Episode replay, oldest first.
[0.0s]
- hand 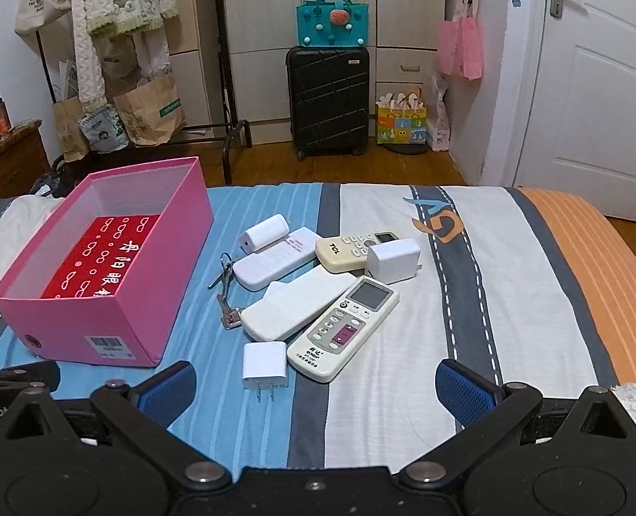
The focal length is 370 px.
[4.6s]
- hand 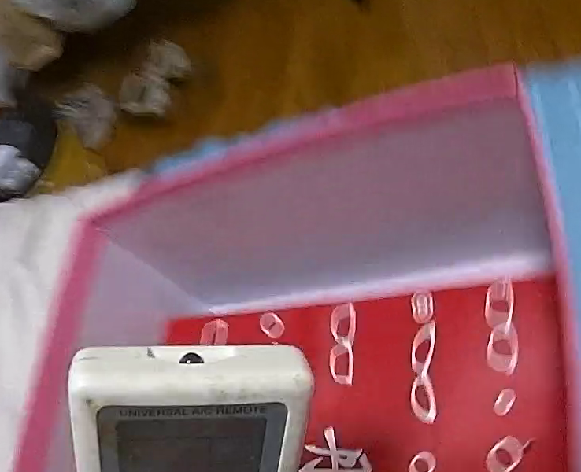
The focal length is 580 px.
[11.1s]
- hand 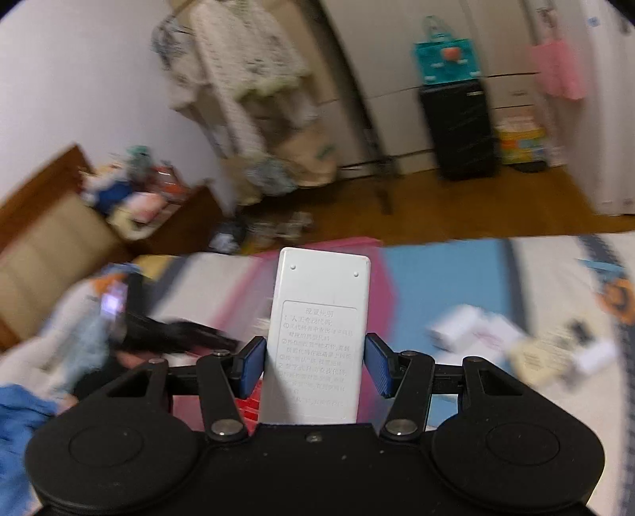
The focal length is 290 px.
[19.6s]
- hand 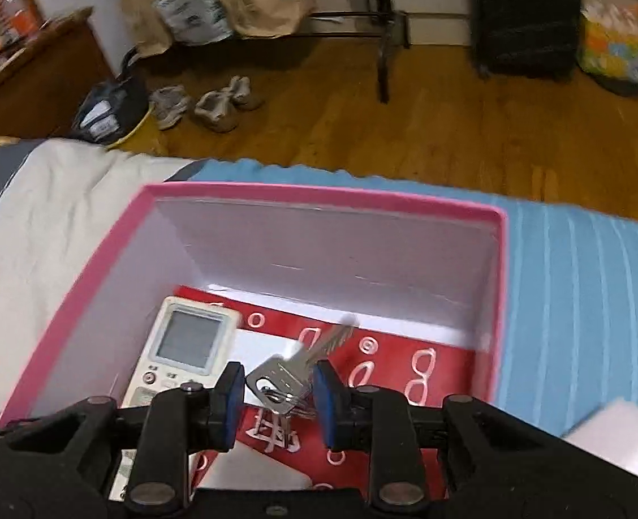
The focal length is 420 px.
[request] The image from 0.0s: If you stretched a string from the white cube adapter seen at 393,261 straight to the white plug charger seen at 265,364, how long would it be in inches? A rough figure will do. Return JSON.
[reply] {"answer_in": 8}
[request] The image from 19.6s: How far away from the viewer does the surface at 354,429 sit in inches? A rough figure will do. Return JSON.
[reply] {"answer_in": 4}
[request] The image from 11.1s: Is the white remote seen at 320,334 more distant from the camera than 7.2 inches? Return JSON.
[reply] {"answer": false}
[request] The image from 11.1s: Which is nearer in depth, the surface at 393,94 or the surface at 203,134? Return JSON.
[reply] {"answer": "surface at 393,94"}
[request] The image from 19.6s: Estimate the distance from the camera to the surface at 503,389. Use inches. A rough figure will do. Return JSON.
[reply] {"answer_in": 9}
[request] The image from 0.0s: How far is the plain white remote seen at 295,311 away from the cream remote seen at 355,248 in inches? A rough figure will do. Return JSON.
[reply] {"answer_in": 5}
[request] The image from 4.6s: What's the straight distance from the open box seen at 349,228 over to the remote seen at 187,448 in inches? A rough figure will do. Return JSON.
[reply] {"answer_in": 6}
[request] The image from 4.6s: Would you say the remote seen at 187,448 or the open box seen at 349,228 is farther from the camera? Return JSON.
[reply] {"answer": "open box"}
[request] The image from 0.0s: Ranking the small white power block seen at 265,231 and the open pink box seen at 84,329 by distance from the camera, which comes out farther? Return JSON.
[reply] {"answer": "small white power block"}
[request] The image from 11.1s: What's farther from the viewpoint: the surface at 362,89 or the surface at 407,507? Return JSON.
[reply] {"answer": "surface at 362,89"}
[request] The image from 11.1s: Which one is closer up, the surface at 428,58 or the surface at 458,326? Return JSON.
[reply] {"answer": "surface at 458,326"}
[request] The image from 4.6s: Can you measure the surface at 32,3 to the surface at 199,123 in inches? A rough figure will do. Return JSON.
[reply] {"answer_in": 23}
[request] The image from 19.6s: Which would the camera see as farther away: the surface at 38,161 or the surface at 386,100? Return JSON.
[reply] {"answer": "surface at 386,100"}
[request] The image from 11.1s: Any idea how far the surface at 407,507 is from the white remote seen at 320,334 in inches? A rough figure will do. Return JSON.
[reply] {"answer_in": 4}
